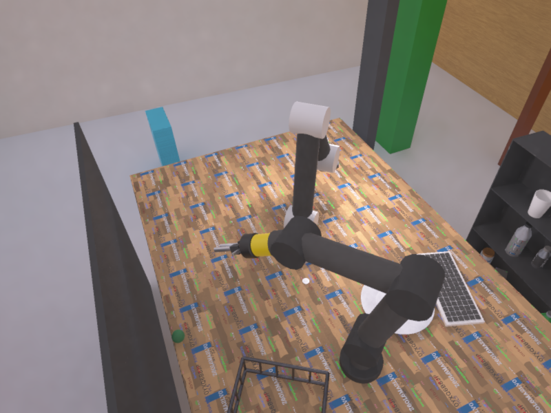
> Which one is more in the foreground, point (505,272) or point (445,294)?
point (445,294)
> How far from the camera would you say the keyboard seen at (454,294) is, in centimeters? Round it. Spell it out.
one hundred forty centimetres
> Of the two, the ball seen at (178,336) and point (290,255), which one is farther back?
the ball seen at (178,336)
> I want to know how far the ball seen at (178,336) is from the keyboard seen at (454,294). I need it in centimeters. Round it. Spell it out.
ninety-six centimetres
